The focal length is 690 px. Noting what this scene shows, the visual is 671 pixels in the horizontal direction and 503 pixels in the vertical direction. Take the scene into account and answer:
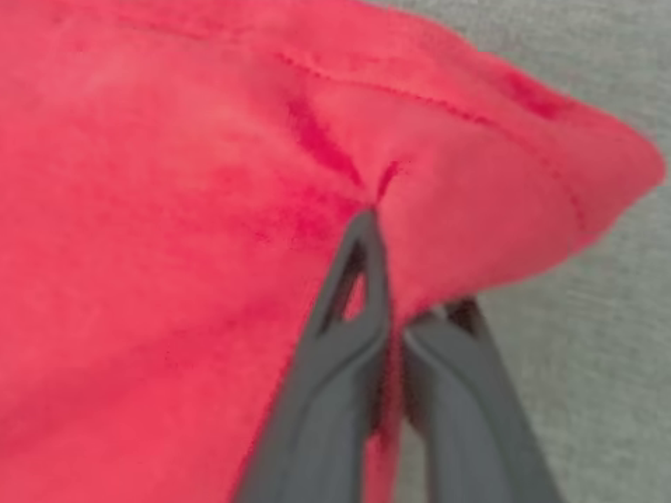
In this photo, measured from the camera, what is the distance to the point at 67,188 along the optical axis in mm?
188

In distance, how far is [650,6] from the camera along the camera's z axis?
0.175m

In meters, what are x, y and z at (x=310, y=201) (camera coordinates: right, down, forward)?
(-0.006, -0.013, 0.175)

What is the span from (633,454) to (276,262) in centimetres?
10.2

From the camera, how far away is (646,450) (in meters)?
0.170

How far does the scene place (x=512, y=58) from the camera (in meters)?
0.178

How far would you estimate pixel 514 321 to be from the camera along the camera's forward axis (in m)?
0.174

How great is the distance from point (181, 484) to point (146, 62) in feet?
0.355

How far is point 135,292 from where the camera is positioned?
0.185 m

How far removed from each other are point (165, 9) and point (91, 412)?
109 mm

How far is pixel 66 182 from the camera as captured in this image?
0.189 meters

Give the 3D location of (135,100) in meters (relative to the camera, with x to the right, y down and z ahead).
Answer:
(-0.053, -0.041, 0.183)

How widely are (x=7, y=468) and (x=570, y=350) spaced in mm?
147

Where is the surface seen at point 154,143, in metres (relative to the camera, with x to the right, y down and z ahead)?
(-0.048, -0.029, 0.183)

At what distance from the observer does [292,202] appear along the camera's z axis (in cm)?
17.7

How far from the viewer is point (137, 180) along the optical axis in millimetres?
186

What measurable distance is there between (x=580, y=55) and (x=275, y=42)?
82 mm
